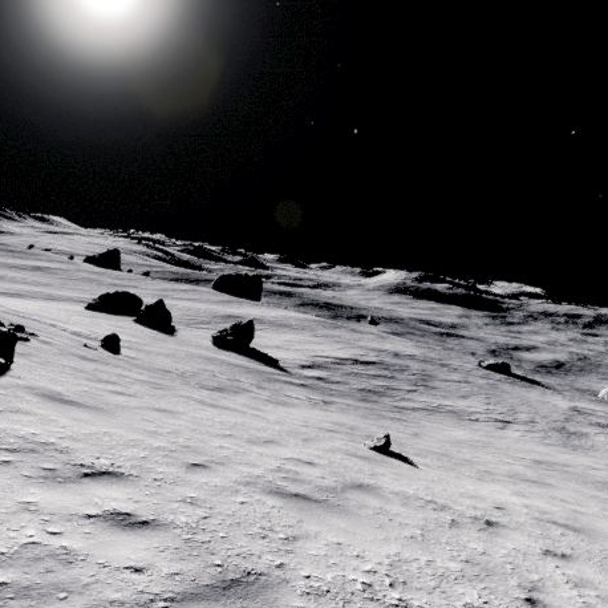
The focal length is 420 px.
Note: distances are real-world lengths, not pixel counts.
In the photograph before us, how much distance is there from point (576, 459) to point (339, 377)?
12885 mm

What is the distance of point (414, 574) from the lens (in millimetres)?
4325

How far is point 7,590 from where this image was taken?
261 cm

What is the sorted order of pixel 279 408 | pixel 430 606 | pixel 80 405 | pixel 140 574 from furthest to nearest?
pixel 279 408 → pixel 80 405 → pixel 430 606 → pixel 140 574

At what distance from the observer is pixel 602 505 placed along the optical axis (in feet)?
35.9

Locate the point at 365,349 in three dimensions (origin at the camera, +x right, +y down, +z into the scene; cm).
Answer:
(603, 438, 4041)

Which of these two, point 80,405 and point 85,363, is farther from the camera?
point 85,363

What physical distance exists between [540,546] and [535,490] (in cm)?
543

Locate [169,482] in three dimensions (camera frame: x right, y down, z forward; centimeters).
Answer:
(-147, 198, 502)

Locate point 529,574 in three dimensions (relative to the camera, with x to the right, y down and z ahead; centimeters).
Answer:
(274, 326, 515)

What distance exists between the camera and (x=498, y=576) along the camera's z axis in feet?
15.8

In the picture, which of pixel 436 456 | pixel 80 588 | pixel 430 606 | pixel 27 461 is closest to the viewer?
pixel 80 588

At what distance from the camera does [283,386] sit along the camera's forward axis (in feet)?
62.4

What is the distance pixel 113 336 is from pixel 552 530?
1494 cm

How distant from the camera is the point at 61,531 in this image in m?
3.38

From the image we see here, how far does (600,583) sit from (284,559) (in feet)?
14.6

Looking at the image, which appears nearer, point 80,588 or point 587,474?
point 80,588

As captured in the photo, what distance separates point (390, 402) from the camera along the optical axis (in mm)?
21454

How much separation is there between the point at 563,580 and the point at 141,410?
6947 millimetres

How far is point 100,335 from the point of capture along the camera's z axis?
63.8 ft

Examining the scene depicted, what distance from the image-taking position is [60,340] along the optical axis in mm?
14343

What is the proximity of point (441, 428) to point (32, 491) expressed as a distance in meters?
16.4
